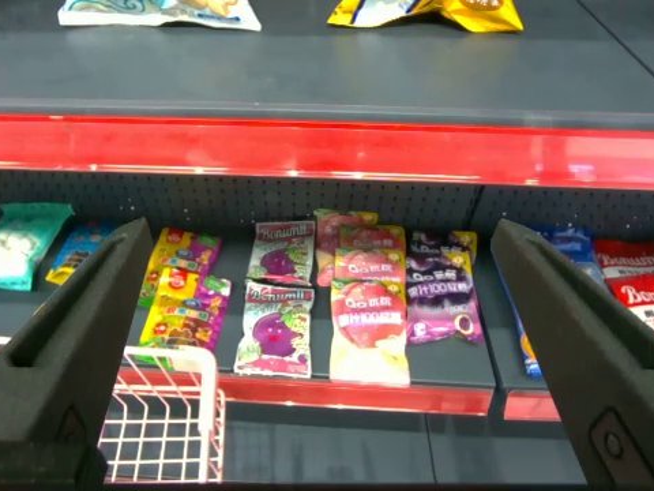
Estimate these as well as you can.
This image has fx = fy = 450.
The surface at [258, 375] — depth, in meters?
0.607 m
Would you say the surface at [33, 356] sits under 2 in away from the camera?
no
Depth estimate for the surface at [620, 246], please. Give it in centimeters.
81.9 cm
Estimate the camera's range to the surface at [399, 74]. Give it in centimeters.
36.2 cm
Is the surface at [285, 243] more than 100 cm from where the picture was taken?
no
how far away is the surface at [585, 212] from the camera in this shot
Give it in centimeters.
81.1 cm
